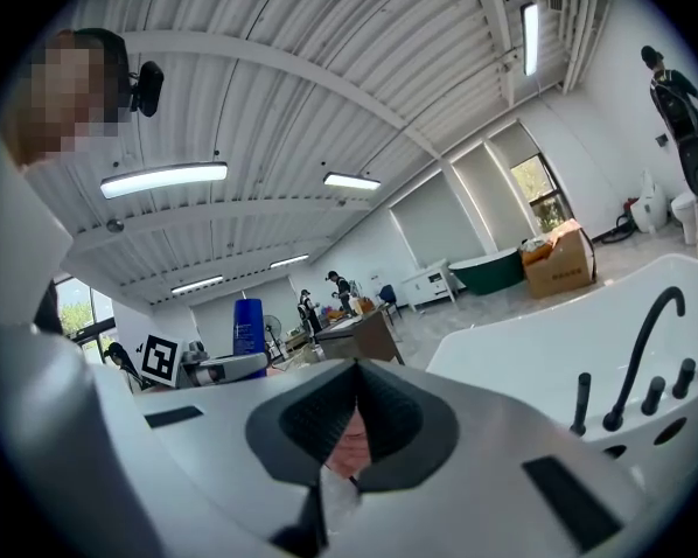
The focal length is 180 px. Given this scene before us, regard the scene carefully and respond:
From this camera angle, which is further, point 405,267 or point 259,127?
point 405,267

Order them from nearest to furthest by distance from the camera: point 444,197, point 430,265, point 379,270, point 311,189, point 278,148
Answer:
point 278,148
point 311,189
point 444,197
point 430,265
point 379,270

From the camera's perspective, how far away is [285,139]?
5.268 feet

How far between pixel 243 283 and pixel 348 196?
3.74 metres

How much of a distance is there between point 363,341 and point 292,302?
14.013 ft

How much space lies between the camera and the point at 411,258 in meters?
4.02

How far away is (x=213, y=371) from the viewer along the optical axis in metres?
0.20

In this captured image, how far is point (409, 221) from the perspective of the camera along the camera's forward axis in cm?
391.2

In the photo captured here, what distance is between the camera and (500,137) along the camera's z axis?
80.43 inches

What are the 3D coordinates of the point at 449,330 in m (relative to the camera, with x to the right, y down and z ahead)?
(1.375, 0.726, 2.145)

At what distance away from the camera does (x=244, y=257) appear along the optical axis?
152.50 inches

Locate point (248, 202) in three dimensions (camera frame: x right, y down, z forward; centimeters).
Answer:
(-150.0, -111.0, 228.5)

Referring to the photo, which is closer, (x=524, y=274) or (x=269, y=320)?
(x=524, y=274)

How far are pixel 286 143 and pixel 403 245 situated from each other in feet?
10.67

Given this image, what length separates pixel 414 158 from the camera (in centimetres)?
296.1

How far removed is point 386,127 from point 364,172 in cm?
97.5

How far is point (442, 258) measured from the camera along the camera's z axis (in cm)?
357.6

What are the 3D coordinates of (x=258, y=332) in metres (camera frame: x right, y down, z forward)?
(-0.146, 0.086, 0.264)

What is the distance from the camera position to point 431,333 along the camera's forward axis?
7.808 ft

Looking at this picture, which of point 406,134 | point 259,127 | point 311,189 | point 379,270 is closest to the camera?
point 259,127

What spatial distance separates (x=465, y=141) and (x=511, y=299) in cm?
308.3

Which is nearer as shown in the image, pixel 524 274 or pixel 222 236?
pixel 524 274

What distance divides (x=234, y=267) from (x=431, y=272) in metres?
4.68
